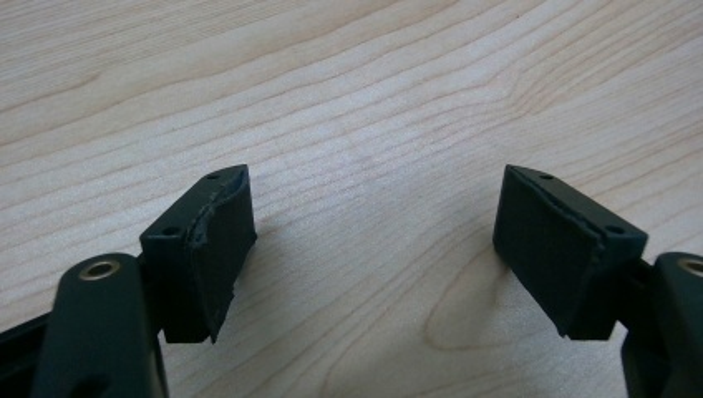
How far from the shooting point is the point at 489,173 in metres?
0.113

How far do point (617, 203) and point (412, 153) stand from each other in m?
0.065

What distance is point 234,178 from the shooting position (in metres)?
0.085

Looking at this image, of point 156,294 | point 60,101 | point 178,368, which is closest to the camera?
point 156,294

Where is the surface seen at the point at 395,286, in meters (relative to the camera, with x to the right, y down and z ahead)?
(0.012, 0.024, 0.098)

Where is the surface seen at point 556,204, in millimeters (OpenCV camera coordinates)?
(43, 1, 74)

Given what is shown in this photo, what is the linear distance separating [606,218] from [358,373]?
6.4 centimetres

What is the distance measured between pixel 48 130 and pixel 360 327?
119 mm

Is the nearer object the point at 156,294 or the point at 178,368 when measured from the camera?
the point at 156,294

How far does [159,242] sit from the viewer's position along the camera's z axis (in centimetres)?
6.3

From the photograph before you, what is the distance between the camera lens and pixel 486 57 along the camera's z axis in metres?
0.135

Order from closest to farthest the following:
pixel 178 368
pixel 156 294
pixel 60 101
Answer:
1. pixel 156 294
2. pixel 178 368
3. pixel 60 101

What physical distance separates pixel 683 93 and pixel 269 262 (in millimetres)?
156

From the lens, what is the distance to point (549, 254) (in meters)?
0.075

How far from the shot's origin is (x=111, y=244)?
0.101m

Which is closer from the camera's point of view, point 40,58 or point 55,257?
point 55,257

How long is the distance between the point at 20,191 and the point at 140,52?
6.2 centimetres

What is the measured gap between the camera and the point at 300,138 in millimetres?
118

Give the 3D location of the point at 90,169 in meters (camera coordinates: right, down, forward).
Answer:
(-0.081, -0.009, 0.111)

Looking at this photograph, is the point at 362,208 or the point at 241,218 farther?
the point at 362,208

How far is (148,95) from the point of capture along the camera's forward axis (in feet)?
0.407

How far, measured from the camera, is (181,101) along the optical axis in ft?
0.404

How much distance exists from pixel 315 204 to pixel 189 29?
9.1 centimetres
